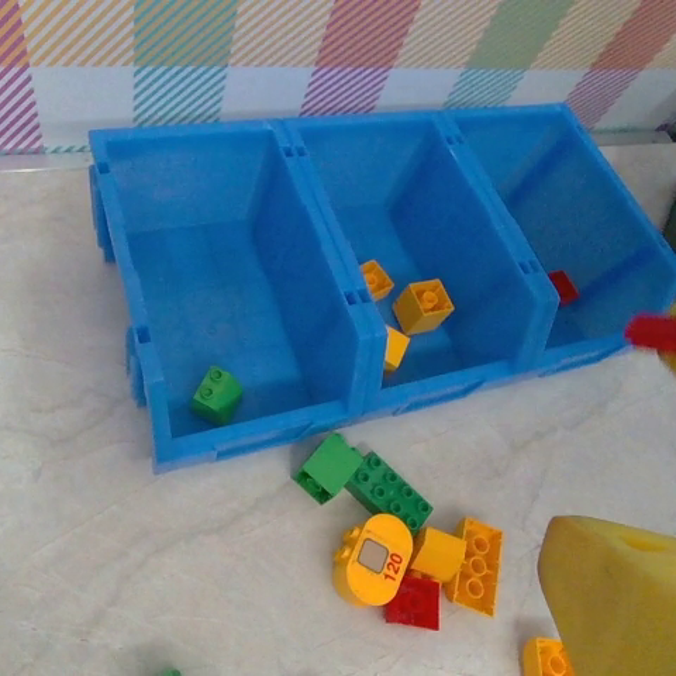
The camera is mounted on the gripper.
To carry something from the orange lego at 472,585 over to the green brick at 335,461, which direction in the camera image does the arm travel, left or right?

Left

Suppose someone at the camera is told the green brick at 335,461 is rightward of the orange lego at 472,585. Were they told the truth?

No

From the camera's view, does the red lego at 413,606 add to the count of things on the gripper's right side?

Yes

